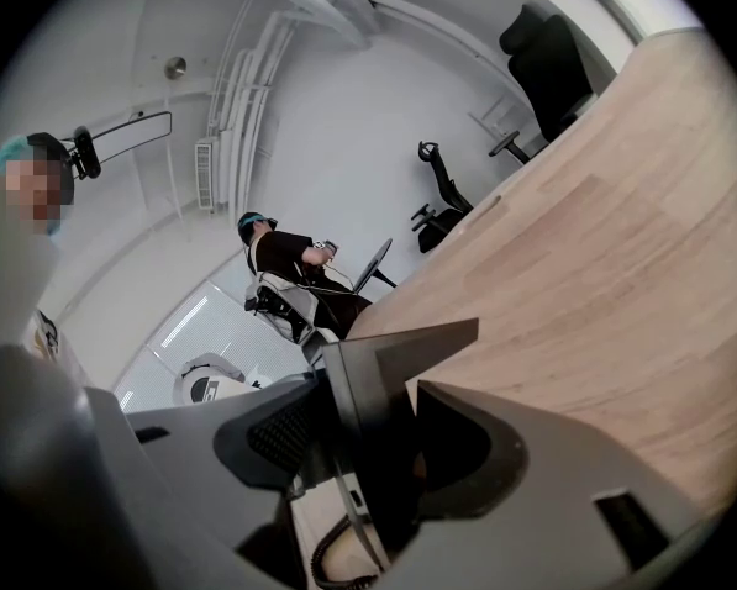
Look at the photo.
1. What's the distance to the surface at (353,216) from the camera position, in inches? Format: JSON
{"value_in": 87.1}
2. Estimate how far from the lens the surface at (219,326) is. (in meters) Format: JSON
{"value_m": 1.843}
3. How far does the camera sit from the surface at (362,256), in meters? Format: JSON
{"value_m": 2.554}
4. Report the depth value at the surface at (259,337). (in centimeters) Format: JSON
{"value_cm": 204.3}
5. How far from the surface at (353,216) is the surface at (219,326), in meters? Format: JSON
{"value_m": 2.099}
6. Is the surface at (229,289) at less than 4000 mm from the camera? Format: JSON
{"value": true}
